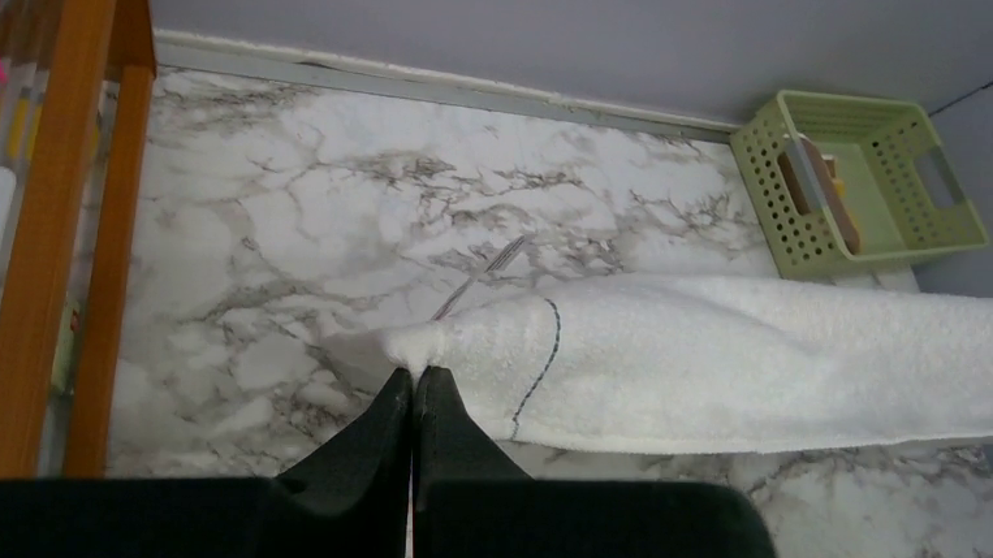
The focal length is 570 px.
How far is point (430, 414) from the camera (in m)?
0.107
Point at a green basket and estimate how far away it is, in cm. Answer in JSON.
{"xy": [880, 138], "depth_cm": 77.8}
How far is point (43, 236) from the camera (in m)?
0.240
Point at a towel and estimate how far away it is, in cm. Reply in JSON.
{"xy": [618, 363], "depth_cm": 17.6}
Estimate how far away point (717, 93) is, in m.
0.653
